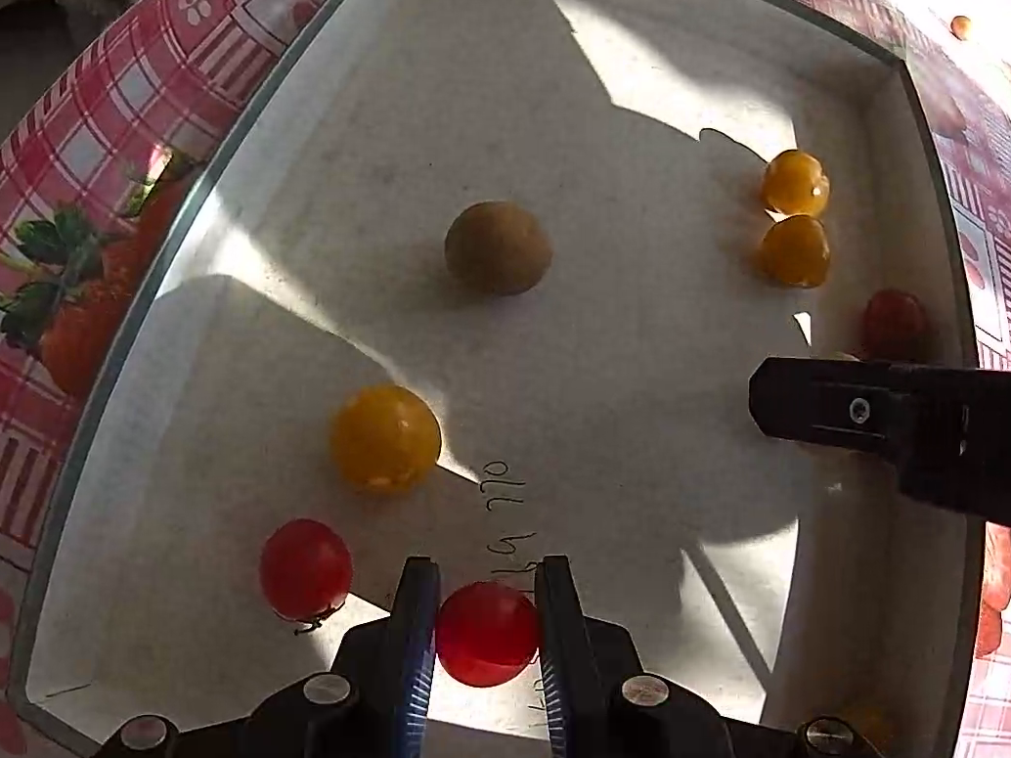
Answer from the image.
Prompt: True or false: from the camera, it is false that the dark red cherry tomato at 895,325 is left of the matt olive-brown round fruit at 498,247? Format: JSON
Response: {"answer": "true"}

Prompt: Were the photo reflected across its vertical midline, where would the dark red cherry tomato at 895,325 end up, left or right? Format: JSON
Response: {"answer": "left"}

